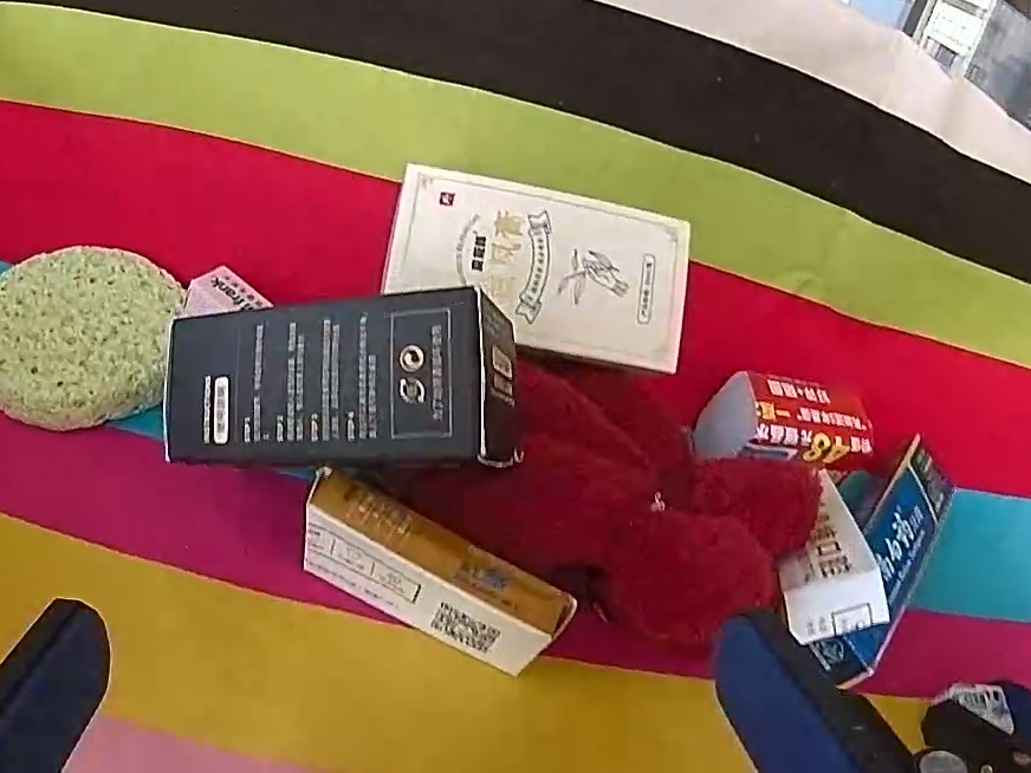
### Is the gold-and-white box located at (428, 575) farther from the camera than the green round sponge, or is it the other way around?
The green round sponge, it's more distant.

### Tell which is farther away: the black box located at (338, 378) or the white box located at (540, 266).
That would be the white box.

### How far do you reckon the black box located at (338, 378) is from the gold-and-white box located at (428, 575)? In centimeters, please.
Around 4.9 cm, point to point.

### Please give distance of the white box located at (540, 266) from the red fluffy cloth located at (611, 515). In centimeters, please.
About 8.3 cm, straight-line.

